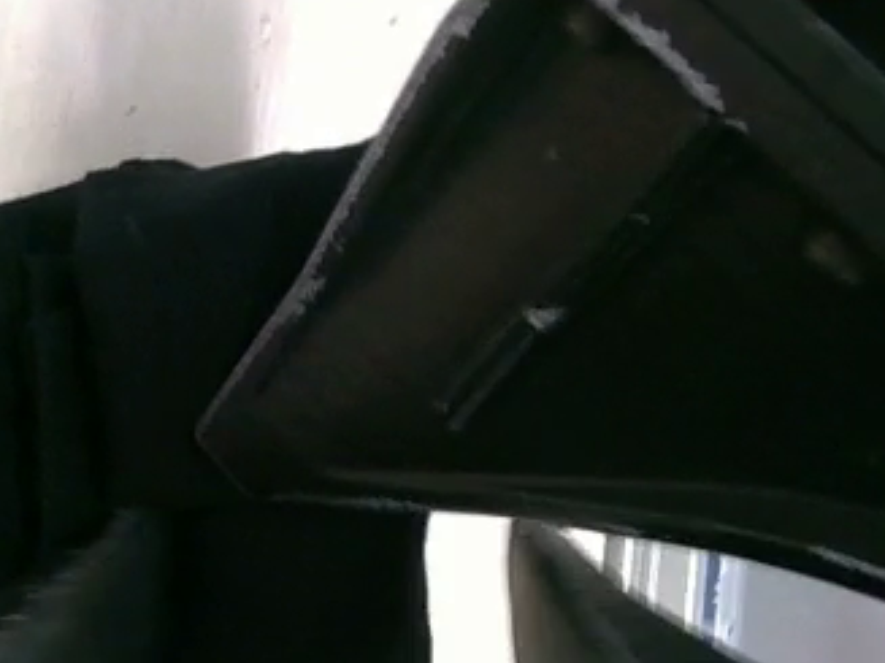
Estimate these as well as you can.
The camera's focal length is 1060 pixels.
<question>Quick sanity check: is the black fabric at (x=77, y=317) closer than 3 inches to the end effector tips?</question>
<answer>Yes</answer>
